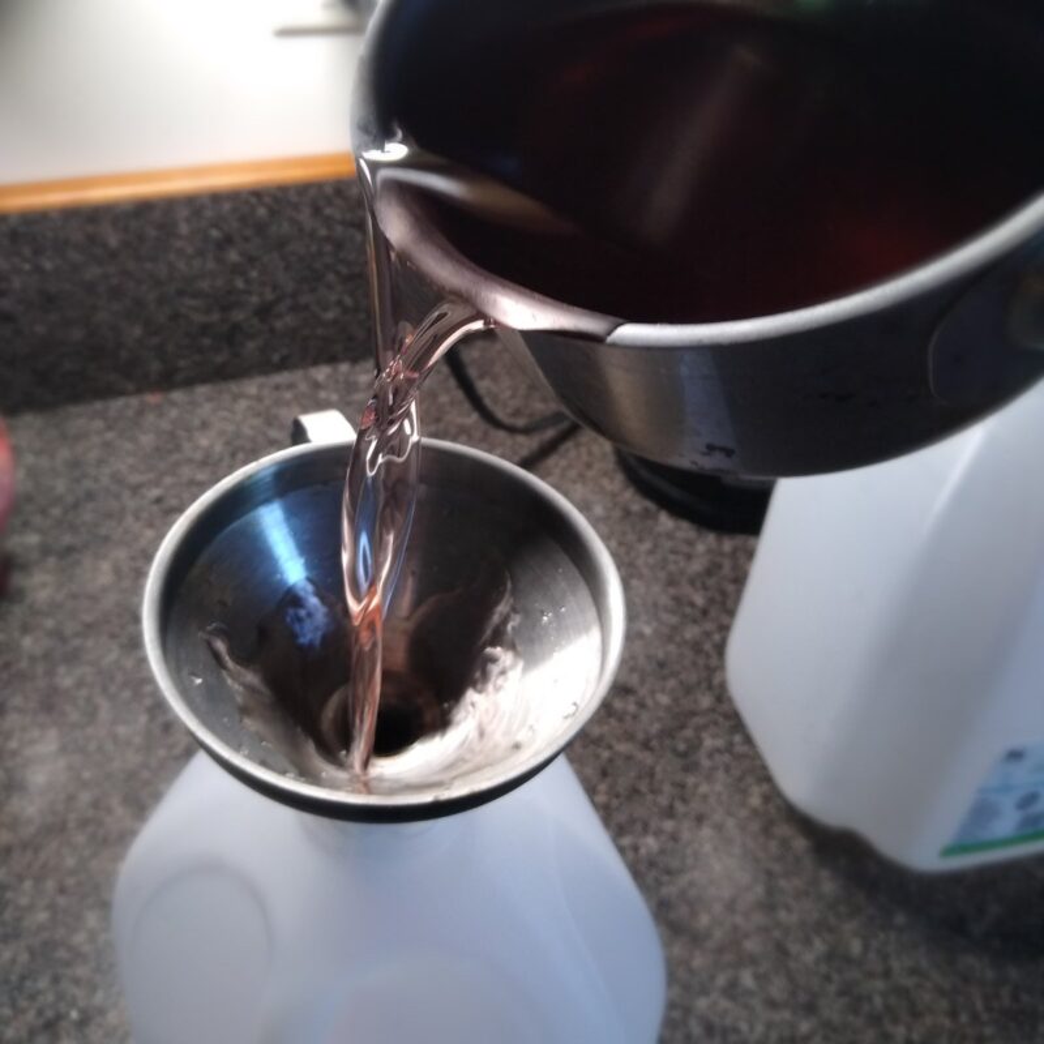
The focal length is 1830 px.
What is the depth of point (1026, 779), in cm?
63.4
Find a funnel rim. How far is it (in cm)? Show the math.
Position in the image: (356, 799)
Opposite edges: (149, 662), (619, 654)
Apparent span = √((619 - 149)² + (662 - 654)²) = 470 px
Physical span ≈ 12.1 cm
Depth = focal length · physical span / apparent span = 1830 · 12.1 / 470 = 47.1 cm
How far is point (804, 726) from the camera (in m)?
0.672
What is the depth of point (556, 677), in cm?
51.9
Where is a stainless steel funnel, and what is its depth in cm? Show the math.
Position in the image: (426, 625)
Opposite edges: (144, 606), (617, 645)
Apparent span = √((617 - 144)² + (645 - 606)²) = 475 px
Physical span ≈ 13.9 cm
Depth = focal length · physical span / apparent span = 1830 · 13.9 / 475 = 53.6 cm
